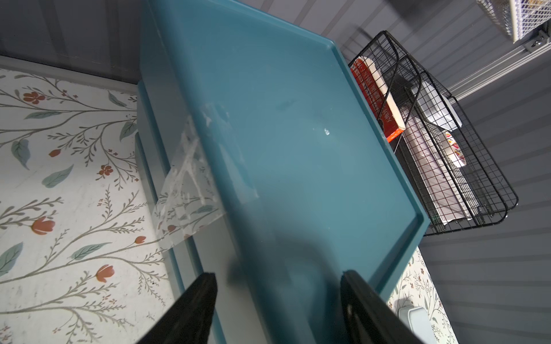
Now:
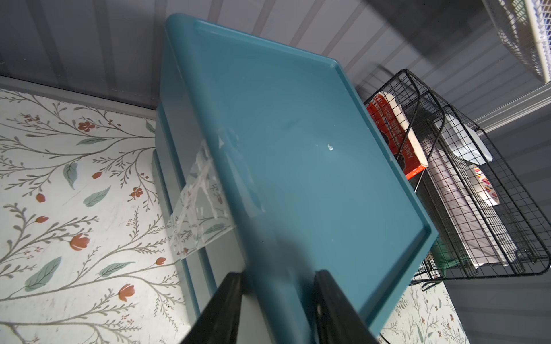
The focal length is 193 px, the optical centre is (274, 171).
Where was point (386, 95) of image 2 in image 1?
[365, 59]
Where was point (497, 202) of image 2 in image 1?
[464, 163]
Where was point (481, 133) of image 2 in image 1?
[453, 101]
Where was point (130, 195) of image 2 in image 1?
[98, 174]
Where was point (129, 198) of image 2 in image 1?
[97, 177]
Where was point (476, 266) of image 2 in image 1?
[445, 222]
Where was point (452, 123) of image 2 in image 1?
[427, 89]
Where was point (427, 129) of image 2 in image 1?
[404, 96]
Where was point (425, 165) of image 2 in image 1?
[402, 128]
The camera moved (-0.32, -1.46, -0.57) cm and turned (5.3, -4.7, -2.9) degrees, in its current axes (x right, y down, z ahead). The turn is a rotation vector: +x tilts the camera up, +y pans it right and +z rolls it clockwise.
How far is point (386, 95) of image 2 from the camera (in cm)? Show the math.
Same point in image 1: (365, 59)
Lens distortion: small, but non-square pixels can throw off triangulation
Estimated depth ≈ 32.4 cm
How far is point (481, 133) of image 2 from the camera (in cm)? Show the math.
Same point in image 1: (453, 101)
Lens distortion: small
Corrected for the turn = (453, 101) rotated by (-5.3, 4.7, 2.9) degrees = (482, 126)
Parallax in y = 126 - 133 = -7 px, too small to triangulate
Estimated depth ≈ 51.2 cm
